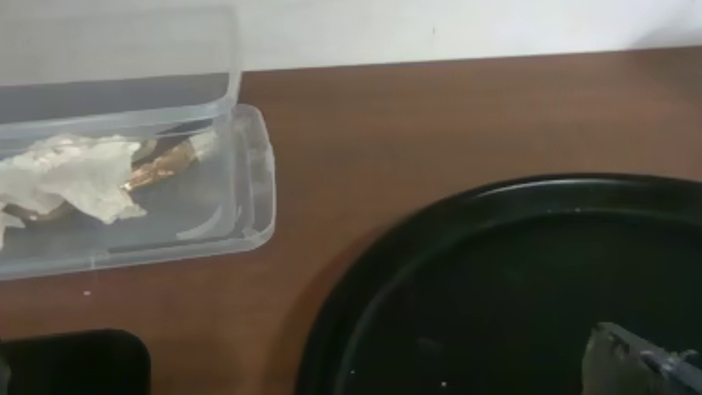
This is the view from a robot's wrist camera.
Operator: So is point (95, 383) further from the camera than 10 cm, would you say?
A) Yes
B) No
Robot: A
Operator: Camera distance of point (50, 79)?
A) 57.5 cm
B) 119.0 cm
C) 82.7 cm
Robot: A
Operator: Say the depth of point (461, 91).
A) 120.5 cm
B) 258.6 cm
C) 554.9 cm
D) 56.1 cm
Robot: D
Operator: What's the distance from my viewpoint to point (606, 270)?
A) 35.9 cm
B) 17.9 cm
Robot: A
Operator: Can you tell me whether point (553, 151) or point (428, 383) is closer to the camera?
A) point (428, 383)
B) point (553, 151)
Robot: A
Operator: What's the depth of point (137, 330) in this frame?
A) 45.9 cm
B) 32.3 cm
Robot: B
